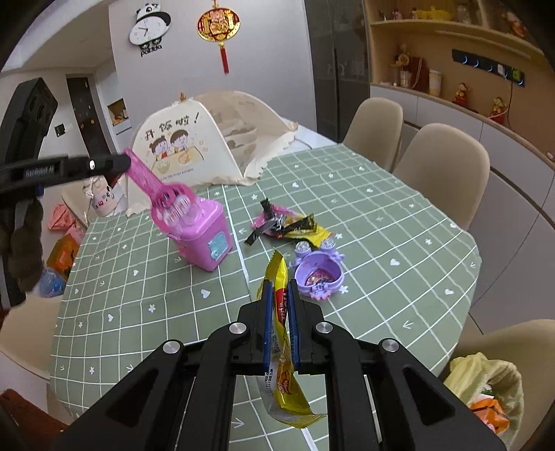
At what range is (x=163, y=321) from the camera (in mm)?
271

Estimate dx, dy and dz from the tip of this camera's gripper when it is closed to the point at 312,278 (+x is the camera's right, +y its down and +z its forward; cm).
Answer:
(4.9, 2.7, 17.3)

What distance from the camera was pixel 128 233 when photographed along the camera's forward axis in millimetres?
442

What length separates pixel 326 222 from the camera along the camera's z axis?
391 millimetres

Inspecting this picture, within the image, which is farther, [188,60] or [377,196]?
[188,60]

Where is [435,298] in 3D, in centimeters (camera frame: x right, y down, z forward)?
(23.3, 9.6, 24.4)

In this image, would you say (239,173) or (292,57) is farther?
(292,57)

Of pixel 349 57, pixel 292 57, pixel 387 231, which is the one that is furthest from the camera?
pixel 292 57

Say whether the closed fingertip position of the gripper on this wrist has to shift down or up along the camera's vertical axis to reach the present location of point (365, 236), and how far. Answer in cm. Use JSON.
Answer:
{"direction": "up", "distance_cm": 3.1}

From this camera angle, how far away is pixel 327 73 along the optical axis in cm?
145.0

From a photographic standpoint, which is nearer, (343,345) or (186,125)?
(343,345)

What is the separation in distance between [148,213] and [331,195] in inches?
18.31

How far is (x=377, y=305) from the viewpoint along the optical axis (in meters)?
0.258

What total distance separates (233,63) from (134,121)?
3.469 ft

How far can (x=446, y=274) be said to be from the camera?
0.876 feet

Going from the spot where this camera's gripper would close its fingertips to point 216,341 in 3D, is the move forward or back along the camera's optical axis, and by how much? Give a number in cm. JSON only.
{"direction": "back", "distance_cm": 5.8}

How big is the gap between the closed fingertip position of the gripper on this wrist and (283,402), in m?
0.067

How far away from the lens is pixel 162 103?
146.1 centimetres

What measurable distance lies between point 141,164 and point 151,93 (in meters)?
1.950

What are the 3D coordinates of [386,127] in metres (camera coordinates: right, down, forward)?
(0.554, -0.547, 0.902)

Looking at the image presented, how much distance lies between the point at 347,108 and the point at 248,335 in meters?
1.819

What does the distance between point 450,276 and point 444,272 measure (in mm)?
13

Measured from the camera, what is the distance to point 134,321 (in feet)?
0.886

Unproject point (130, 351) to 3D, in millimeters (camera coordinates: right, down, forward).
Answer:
(-223, 178, 231)

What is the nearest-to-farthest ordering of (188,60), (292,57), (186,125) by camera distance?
(186,125), (188,60), (292,57)

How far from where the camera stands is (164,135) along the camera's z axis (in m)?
0.492

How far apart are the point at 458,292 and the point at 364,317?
6.85 inches
